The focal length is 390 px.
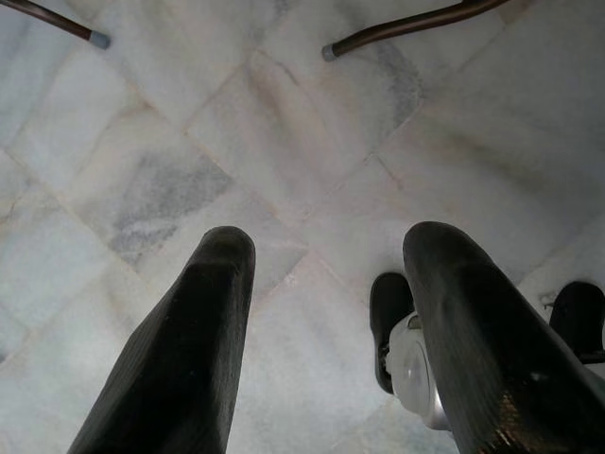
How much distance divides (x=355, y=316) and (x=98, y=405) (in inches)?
24.45

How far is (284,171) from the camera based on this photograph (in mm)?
675

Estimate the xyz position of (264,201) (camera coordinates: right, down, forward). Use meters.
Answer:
(-0.065, -0.041, 0.678)

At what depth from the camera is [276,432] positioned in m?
0.669

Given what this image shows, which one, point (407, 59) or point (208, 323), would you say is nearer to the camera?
point (208, 323)

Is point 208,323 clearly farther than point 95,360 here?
No

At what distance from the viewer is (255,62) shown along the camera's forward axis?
687 mm

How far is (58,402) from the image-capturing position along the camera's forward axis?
733 mm

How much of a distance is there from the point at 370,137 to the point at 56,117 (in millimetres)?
584

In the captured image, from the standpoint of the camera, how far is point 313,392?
0.661 metres

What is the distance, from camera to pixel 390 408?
0.642 metres

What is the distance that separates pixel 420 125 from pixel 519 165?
171 mm

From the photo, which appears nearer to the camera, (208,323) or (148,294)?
(208,323)

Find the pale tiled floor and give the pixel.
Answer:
(285, 143)

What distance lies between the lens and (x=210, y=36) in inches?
27.53

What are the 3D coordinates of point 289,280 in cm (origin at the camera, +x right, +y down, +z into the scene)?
(-2.1, 9.3, 67.2)

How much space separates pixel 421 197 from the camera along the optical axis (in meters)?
0.646

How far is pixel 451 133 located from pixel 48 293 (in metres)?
0.779
